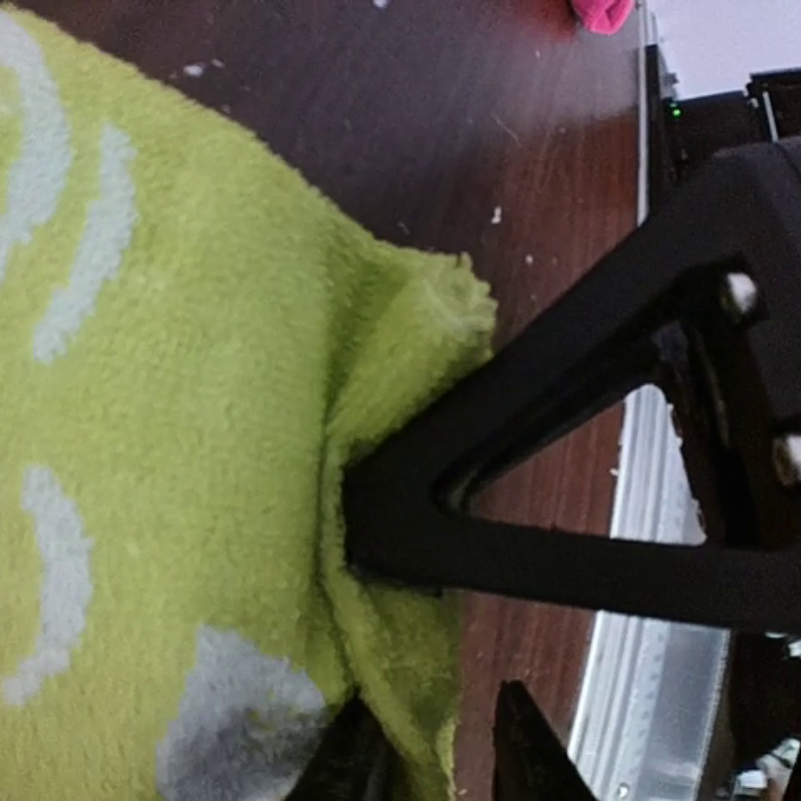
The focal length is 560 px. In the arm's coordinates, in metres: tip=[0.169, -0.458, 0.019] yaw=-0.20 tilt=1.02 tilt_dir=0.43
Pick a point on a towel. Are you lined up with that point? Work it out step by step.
Towel: at (137, 418)
Where the gripper would land if it went straight down: (419, 702)
Error right in the picture ≈ -0.053 m
Error up in the picture ≈ 0.049 m
Picture right, in the arm's axes = (cos(yaw), sin(yaw)) = (cos(-0.20), sin(-0.20)) = (0.980, -0.199)
Picture up, in the arm's axes = (-sin(yaw), cos(yaw)) = (0.199, 0.980)
Move = error right × picture right + error up × picture up = -0.053 × (0.980, -0.199) + 0.049 × (0.199, 0.980) = (-0.042, 0.059) m
Goal = tip + move = (0.169, -0.458) + (-0.042, 0.059) = (0.127, -0.399) m
Distance to move = √((-0.042)² + 0.059²) = 0.072 m
Lined up (within 0.02 m)? 0.072 ≥ 0.02, so no
